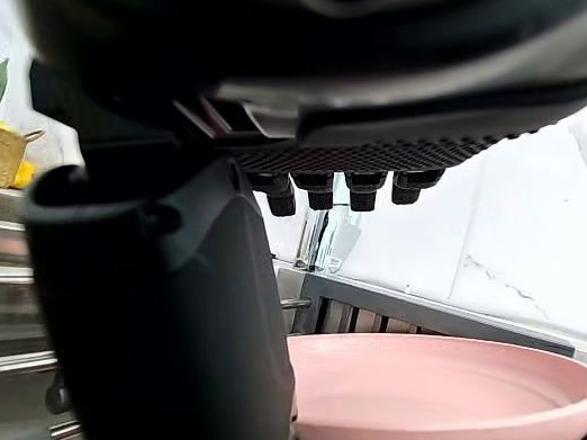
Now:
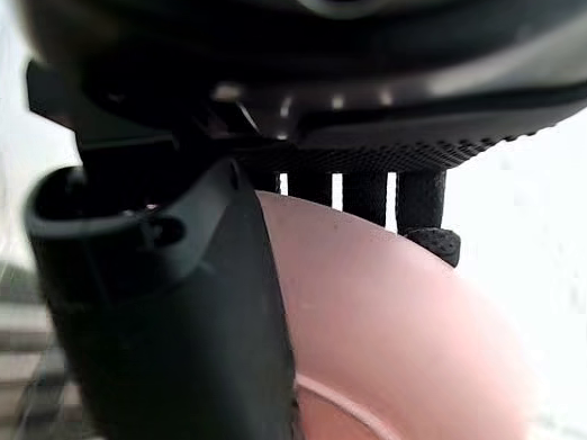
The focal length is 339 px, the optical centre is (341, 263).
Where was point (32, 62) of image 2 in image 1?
on the gripper
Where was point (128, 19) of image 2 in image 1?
on the gripper
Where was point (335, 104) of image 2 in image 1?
on the gripper
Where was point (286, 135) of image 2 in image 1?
on the gripper
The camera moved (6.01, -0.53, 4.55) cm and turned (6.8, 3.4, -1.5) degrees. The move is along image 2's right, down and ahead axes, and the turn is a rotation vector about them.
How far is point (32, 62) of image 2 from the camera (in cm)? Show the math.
Same point in image 1: it moves with the camera, so can't triangulate
Estimated depth ≈ 5.4 cm
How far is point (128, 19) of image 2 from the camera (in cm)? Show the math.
Same point in image 1: it moves with the camera, so can't triangulate
Estimated depth ≈ 4.1 cm
